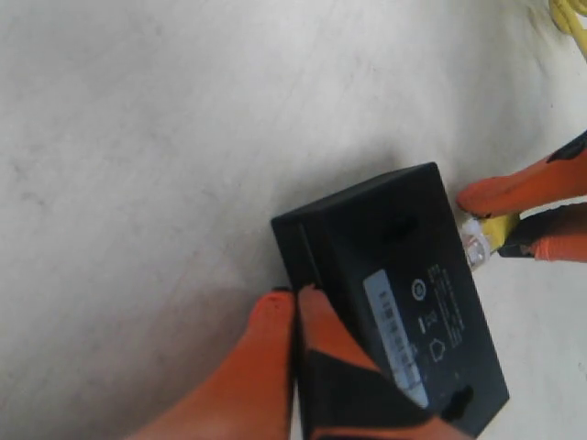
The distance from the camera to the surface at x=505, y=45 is twenty-four centimetres.
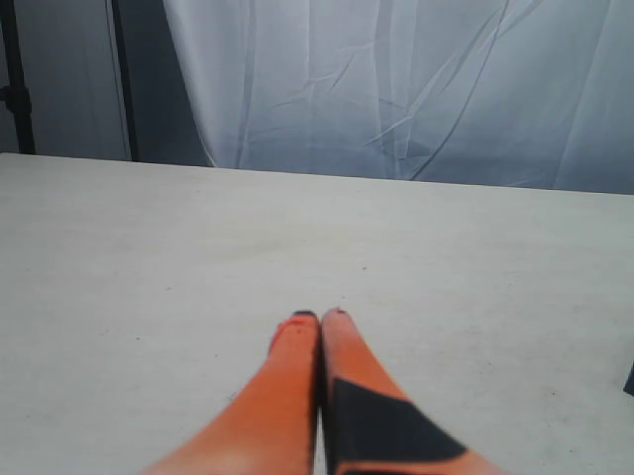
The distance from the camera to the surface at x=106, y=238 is fifty-two centimetres.
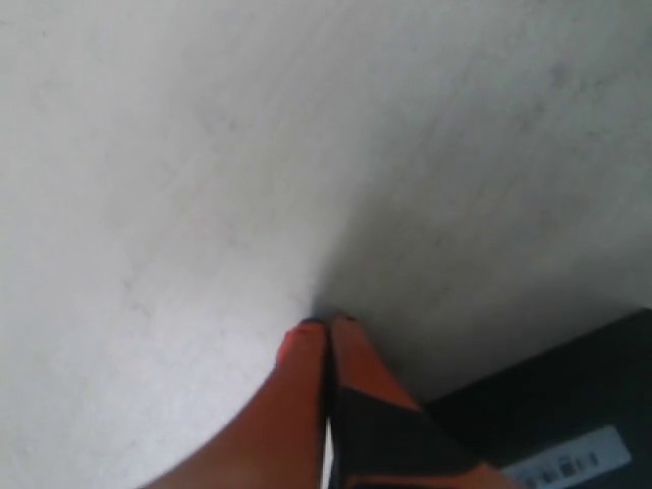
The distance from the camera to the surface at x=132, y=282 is twelve centimetres.
